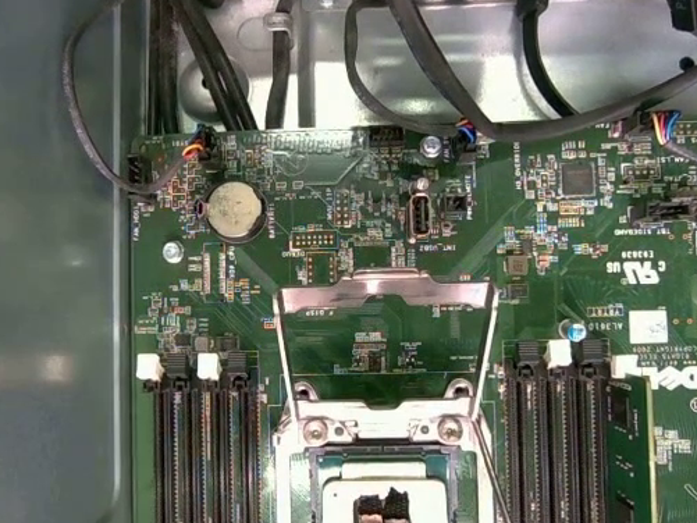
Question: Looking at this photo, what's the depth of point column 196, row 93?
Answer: About 222 millimeters.

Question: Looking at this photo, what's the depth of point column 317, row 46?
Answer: About 221 millimeters.

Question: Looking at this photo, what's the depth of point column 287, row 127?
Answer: About 219 millimeters.

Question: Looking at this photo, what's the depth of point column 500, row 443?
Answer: About 190 millimeters.

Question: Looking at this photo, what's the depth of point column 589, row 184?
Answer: About 198 millimeters.

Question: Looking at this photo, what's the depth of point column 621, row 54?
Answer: About 217 millimeters.

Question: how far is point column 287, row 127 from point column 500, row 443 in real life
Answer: About 142 millimeters.

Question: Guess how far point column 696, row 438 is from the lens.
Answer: About 190 millimeters.

